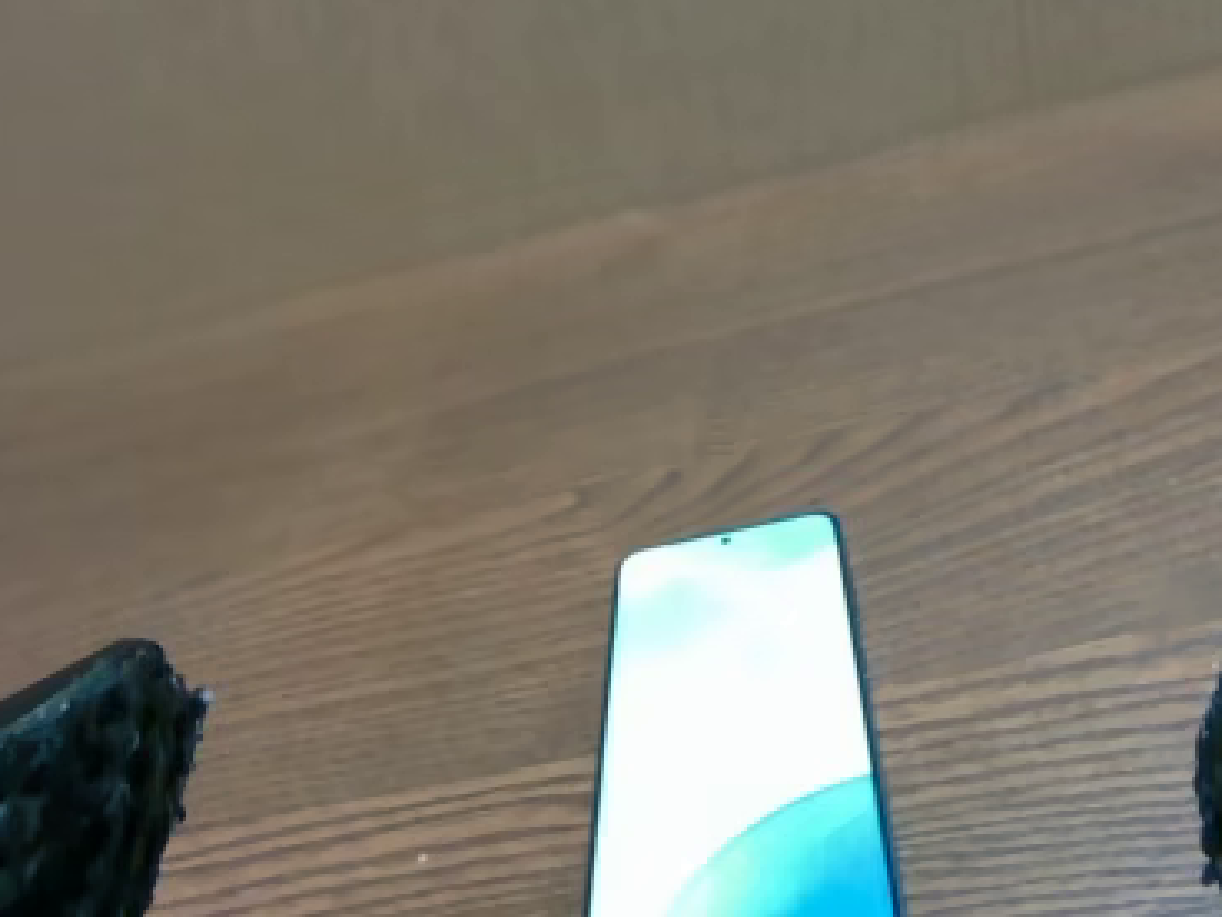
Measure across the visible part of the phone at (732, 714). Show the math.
Actual span ≈ 7.4 cm
Edges: (606, 714), (868, 714)
Span in pixels = 868 - 606 = 262 px
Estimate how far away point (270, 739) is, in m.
0.341
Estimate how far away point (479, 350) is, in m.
0.529
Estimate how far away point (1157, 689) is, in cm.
27.5
